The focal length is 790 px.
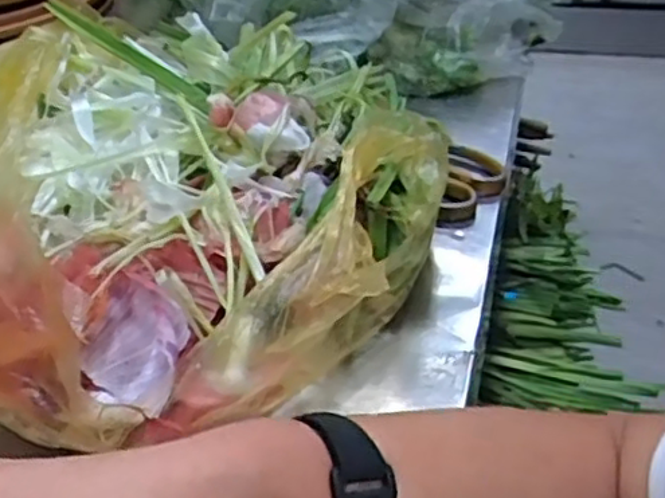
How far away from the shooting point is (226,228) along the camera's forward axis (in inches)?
17.64

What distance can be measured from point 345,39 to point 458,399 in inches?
15.82

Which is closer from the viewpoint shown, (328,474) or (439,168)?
(328,474)

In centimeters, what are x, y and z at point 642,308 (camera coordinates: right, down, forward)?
(63.8, 11.9, 172.3)

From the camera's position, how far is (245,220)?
1.501 feet

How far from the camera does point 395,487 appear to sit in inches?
12.32

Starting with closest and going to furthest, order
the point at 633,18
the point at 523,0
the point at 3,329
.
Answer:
the point at 3,329
the point at 523,0
the point at 633,18

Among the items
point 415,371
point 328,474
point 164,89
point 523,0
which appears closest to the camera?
point 328,474

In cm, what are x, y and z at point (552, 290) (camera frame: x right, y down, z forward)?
(22.8, 4.2, 85.5)

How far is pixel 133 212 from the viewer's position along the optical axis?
1.487ft

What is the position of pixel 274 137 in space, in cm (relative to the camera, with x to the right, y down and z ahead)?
(-3.7, -7.1, 49.3)

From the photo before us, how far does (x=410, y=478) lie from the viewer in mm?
318

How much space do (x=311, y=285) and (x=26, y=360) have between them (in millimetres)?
140

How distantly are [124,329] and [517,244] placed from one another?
56.5 centimetres

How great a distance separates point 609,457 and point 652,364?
1250mm

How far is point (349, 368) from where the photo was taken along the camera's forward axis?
0.478 metres

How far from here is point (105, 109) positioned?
50.3cm

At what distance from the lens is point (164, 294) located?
410mm

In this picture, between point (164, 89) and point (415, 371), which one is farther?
point (164, 89)

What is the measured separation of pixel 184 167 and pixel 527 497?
0.271 meters

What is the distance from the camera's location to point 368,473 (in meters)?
0.311

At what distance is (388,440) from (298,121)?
25.8cm

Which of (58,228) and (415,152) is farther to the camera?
(415,152)
